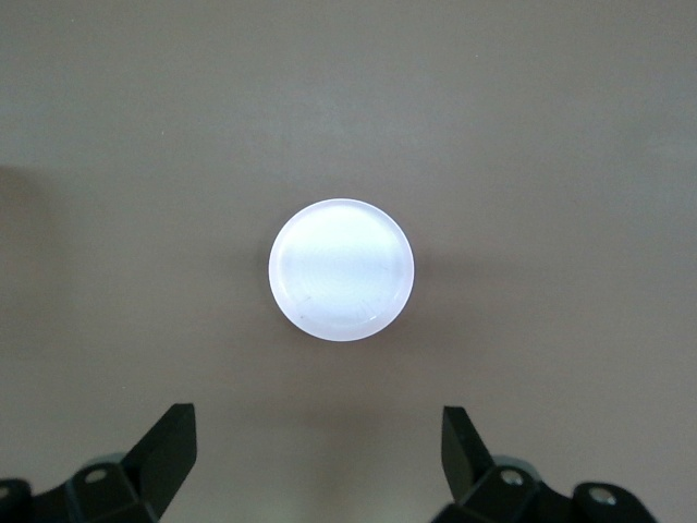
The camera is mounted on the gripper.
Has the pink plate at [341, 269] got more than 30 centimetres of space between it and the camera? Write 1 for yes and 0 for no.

1

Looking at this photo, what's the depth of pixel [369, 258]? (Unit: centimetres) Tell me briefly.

Looking through the camera, pixel [369, 258] is about 54.4 centimetres away.

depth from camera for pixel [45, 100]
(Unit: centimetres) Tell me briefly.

From the lens, pixel [45, 100] is about 51.2 centimetres away.

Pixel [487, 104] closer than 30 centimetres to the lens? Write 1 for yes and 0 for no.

0

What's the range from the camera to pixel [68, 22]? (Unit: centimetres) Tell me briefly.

Relative to the camera, pixel [68, 22] sits at a depth of 49.7 centimetres.

